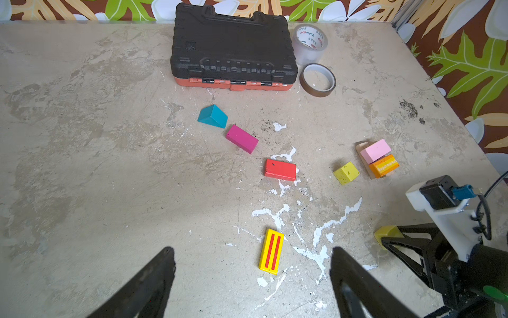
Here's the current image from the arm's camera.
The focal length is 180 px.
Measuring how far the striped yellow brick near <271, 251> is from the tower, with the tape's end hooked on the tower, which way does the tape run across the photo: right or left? Left.
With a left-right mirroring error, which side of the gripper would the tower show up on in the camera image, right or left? Left.
